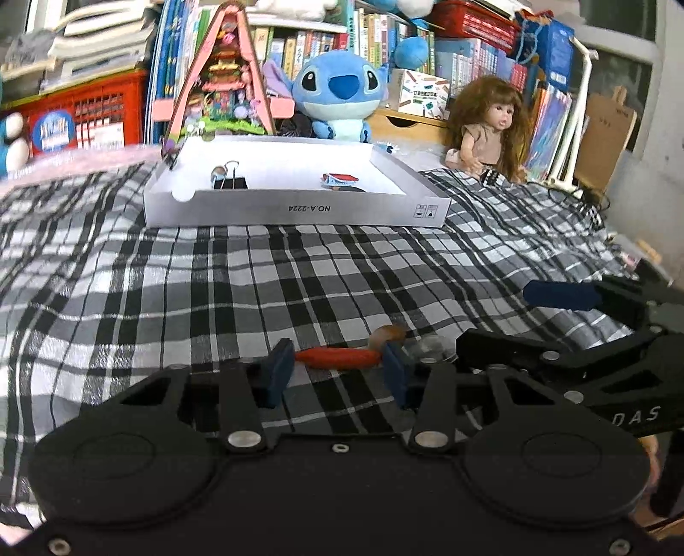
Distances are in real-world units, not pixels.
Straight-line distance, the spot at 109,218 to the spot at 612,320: 50.3 centimeters.
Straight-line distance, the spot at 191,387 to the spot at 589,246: 57.0 centimeters.
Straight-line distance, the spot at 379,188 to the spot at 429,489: 38.9 centimeters.
